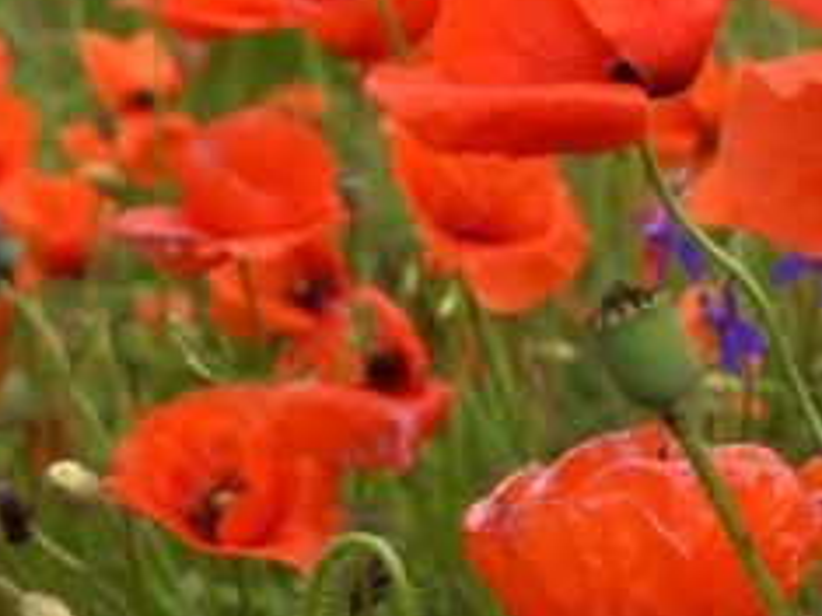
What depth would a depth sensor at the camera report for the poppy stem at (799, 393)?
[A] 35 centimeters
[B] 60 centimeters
[B]
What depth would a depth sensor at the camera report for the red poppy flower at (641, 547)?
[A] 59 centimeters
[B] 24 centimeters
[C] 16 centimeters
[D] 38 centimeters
[A]
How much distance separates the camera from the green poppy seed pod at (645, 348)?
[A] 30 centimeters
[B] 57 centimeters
[B]
